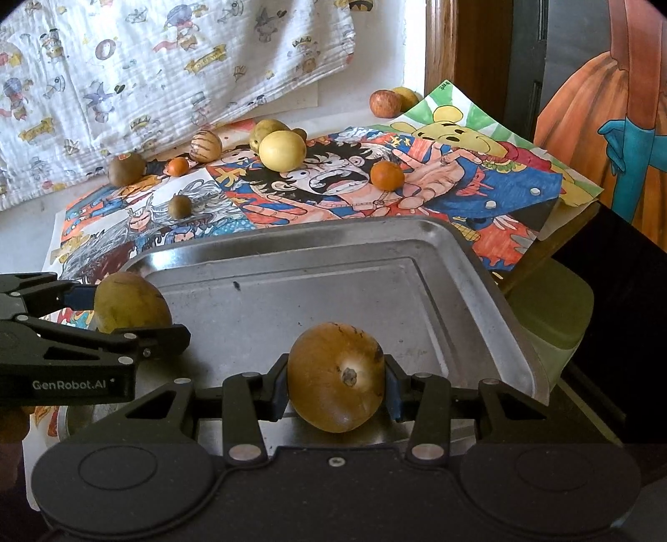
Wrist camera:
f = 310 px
Check the photo: how much farther is the spot at <104, 164> than the spot at <389, 343>?
19.9 centimeters.
Depth of the spot at <85, 232> from the viewer?
30.7 centimeters.
How far is the spot at <389, 343> located from the spot at <185, 102>?
47.8 centimeters.
Please report the distance between the lens and the spot at <441, 181>.
32.5 centimeters.
Does the spot at <169, 478> lie farther from the camera than the spot at <110, 157>? Reply YES or NO.
NO.
what depth is the spot at <185, 102> at
39.4 centimeters.
Give me the direct distance from the spot at <441, 181> to the spot at <169, 478>.
35.4 centimeters.
Tell me the distance between the spot at <110, 157> and the spot at <85, 232>.
16.9 centimeters.
